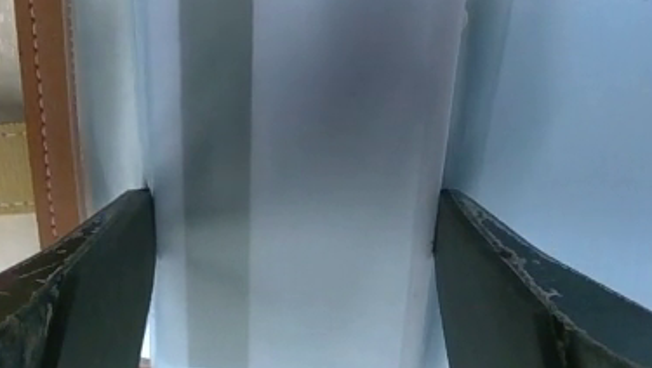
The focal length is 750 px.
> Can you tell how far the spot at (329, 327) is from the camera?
I'd estimate 15.2 centimeters.
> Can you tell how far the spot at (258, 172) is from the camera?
I'd estimate 13.8 centimeters.
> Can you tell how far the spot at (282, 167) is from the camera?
I'd estimate 13.7 centimeters.
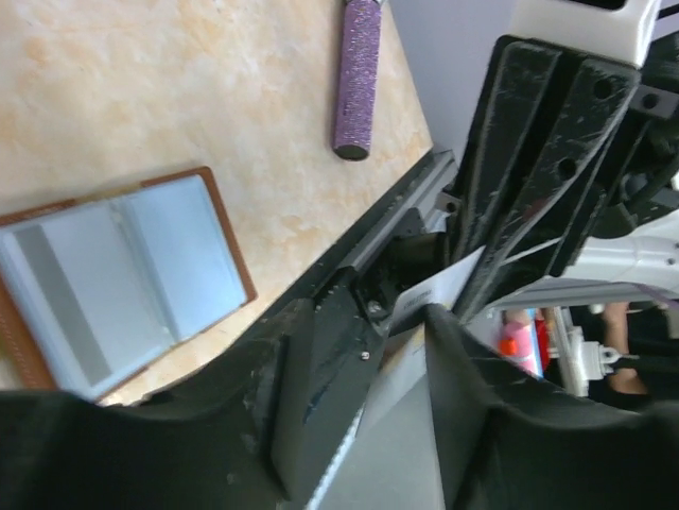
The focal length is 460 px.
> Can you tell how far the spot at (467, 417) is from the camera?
I'd estimate 7.4 centimeters.
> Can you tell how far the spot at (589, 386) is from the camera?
I'd estimate 140.4 centimeters.
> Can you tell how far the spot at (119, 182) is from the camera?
I'd estimate 28.2 centimeters.
